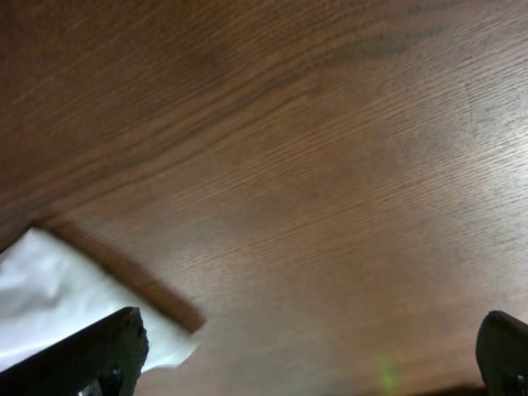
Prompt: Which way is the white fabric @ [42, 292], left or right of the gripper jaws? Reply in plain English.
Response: The lateral correction needed for the white fabric @ [42, 292] is to the left.

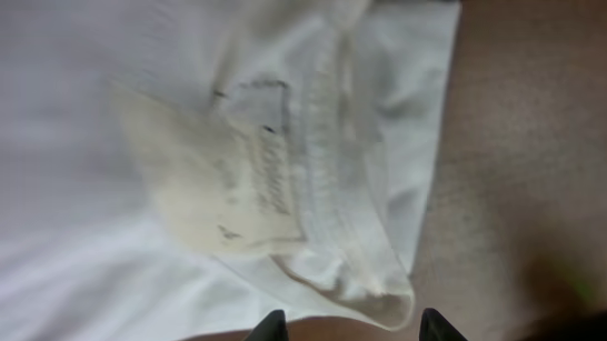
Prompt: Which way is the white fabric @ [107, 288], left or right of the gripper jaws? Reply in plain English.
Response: The lateral correction needed for the white fabric @ [107, 288] is to the left.

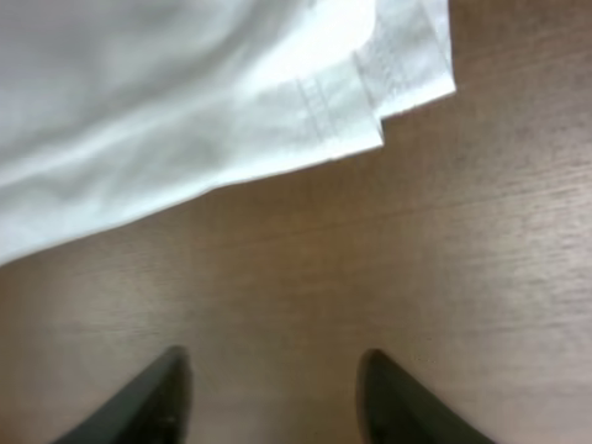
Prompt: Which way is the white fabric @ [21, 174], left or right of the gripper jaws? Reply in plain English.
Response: The lateral correction needed for the white fabric @ [21, 174] is to the left.

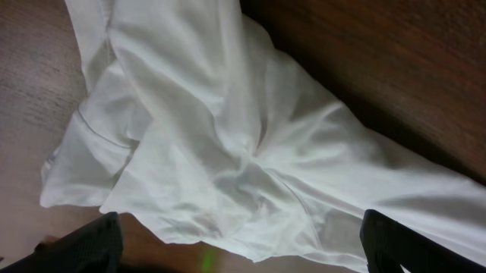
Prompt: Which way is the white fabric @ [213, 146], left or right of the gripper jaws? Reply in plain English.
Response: The lateral correction needed for the white fabric @ [213, 146] is to the left.

